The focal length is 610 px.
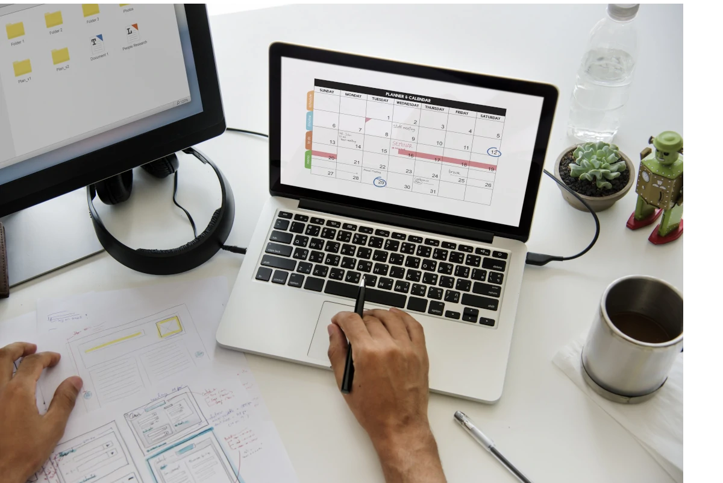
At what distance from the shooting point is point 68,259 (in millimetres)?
892

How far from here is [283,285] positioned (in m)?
0.84

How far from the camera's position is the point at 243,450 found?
72 centimetres

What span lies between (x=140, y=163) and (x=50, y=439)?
0.36 m

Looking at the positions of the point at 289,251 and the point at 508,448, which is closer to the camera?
the point at 508,448

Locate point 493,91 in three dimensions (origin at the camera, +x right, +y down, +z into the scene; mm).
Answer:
(170, -193, 784)

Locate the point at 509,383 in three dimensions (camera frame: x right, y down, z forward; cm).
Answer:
(19, 18, 78)

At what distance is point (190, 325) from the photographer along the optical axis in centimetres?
82

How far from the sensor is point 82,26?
70cm

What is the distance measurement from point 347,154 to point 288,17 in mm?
546

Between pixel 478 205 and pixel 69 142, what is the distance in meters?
0.54

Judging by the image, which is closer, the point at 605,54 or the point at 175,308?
the point at 175,308

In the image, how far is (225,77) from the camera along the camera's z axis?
1.16 metres

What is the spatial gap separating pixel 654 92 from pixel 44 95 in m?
0.98

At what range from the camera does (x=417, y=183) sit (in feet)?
2.81

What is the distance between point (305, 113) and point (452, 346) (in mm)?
371

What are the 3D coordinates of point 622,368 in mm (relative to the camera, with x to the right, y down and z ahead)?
(302, 147, 706)

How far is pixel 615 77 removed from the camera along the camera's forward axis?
106 cm

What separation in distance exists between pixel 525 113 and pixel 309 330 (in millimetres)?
397

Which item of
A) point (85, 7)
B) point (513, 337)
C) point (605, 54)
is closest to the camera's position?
point (85, 7)

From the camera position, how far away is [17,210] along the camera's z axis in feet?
2.51

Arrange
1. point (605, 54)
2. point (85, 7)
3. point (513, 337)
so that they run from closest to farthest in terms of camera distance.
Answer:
point (85, 7) → point (513, 337) → point (605, 54)

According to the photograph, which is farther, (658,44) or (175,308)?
(658,44)
